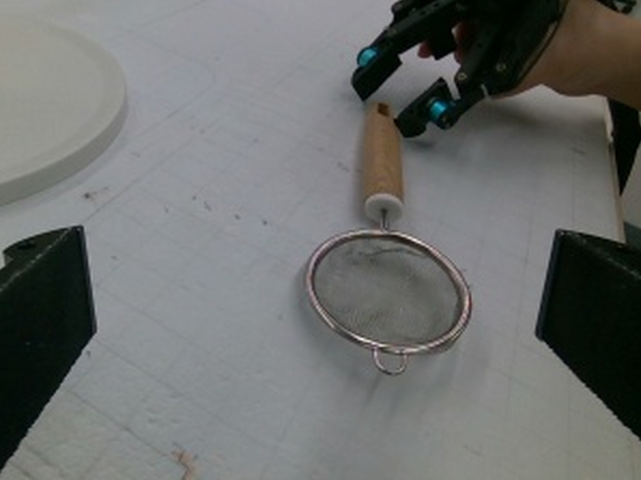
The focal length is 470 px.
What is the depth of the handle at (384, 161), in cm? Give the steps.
Actual size ≈ 2.3 cm
Edges: (360, 161), (401, 161)
Apparent size = 401 - 360 = 41 px
Depth = focal length * actual size / apparent size = 470 * 2.3 / 41 = 26.4 cm
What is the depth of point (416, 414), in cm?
17.1
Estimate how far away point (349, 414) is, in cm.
16.7
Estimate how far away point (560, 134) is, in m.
0.372
